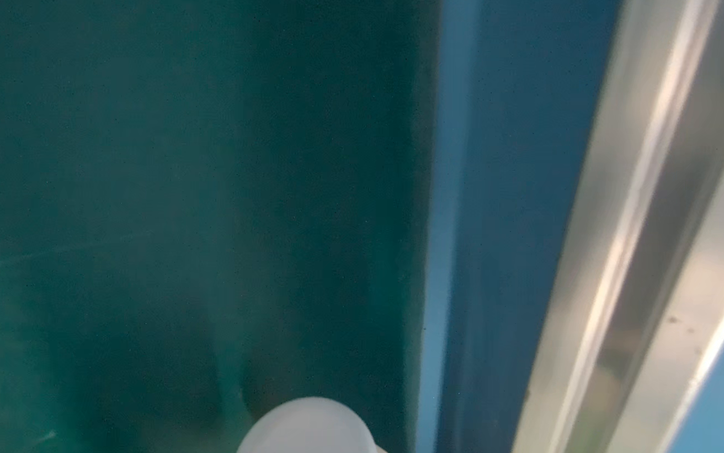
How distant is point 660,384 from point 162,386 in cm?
11.4

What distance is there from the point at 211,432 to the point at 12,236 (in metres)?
0.071

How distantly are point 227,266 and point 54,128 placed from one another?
0.046 meters

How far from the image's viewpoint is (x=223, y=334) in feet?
0.321

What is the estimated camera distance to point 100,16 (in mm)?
69

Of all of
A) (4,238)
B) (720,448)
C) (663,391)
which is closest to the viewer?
(4,238)

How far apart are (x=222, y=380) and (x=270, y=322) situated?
21 millimetres

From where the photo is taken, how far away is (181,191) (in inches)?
3.30

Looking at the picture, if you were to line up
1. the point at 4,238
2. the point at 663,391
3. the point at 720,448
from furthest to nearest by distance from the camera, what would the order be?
the point at 720,448 → the point at 663,391 → the point at 4,238

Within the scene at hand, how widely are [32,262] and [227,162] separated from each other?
0.046 metres

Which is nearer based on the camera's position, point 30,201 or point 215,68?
point 30,201

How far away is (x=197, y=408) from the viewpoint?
0.094m

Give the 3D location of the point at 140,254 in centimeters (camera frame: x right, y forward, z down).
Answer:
(-5.0, 7.8, 0.6)

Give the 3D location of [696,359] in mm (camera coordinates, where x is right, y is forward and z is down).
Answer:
(64, 77, 24)

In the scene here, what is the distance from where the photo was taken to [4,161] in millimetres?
59

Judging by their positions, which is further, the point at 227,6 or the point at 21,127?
the point at 227,6

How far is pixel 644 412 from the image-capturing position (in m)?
0.084

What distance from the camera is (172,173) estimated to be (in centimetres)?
8.2

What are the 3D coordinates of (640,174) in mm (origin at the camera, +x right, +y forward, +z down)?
(49, 76, -8)

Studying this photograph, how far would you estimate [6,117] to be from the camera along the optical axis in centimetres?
5.9

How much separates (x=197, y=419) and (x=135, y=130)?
2.84 inches

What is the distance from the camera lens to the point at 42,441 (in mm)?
65

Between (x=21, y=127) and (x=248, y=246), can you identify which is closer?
(x=21, y=127)
